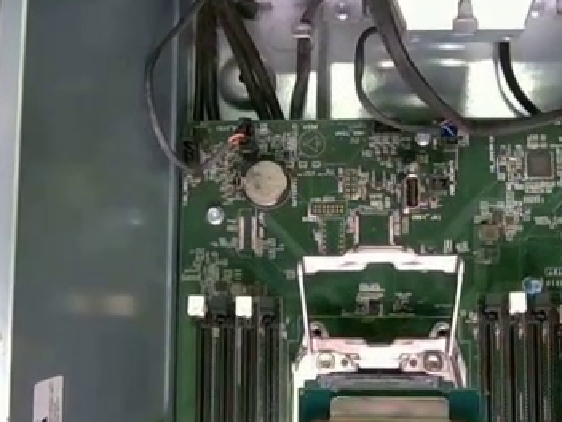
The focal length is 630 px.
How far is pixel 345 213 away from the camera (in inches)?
11.17

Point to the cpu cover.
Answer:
(380, 262)

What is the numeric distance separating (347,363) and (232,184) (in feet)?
0.31

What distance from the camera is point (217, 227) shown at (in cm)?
29.2

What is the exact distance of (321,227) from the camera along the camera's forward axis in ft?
0.93

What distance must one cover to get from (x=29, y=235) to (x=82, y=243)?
0.101ft

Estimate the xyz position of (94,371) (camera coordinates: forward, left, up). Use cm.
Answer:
(21.2, 6.1, -5.3)

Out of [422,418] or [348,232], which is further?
[348,232]

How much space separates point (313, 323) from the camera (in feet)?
0.92

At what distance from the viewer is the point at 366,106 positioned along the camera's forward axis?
0.28 metres

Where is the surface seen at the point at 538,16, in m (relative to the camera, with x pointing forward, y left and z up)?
(0.292, -0.123, 0.093)

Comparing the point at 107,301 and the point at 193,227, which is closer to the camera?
the point at 107,301

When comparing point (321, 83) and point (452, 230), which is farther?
point (321, 83)

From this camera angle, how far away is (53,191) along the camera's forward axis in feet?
0.61

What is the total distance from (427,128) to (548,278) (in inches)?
3.36

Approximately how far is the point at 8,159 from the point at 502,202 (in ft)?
0.67

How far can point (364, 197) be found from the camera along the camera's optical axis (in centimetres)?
28.3

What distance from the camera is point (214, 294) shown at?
0.943ft
